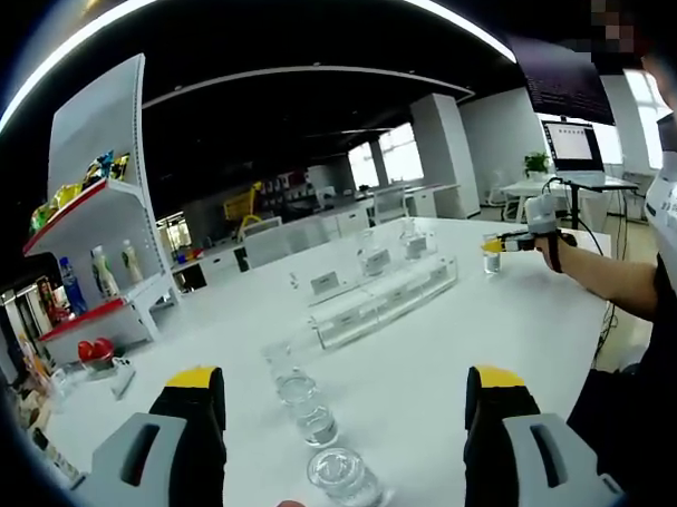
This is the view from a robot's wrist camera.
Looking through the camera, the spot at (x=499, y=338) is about 11.2 inches away.
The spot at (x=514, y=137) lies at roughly 134.0 inches from the camera.
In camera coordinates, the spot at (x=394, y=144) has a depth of 205.2 inches.
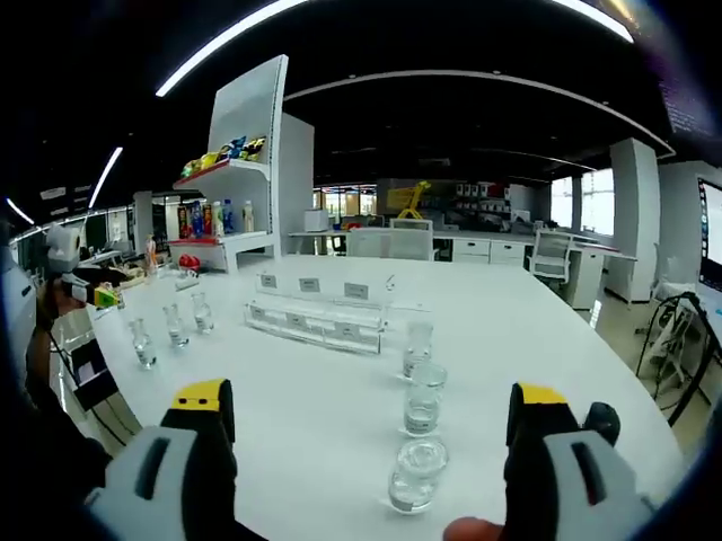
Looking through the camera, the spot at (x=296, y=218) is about 132.9 inches away.
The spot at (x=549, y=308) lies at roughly 22.1 inches from the camera.
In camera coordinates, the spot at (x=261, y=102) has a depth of 42.4 inches.
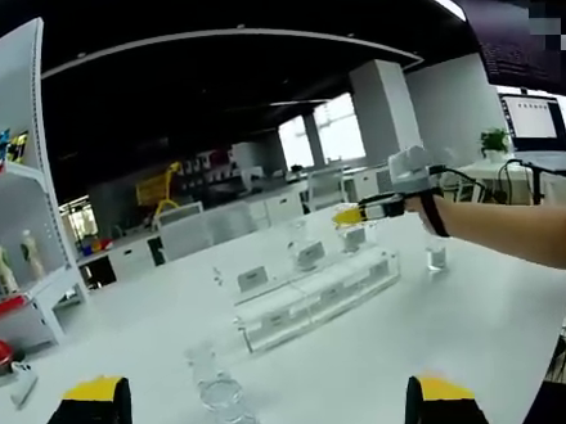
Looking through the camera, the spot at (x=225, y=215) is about 51.1 inches away.
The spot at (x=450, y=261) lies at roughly 20.5 inches from the camera.
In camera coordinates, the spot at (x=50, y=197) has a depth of 29.3 inches.
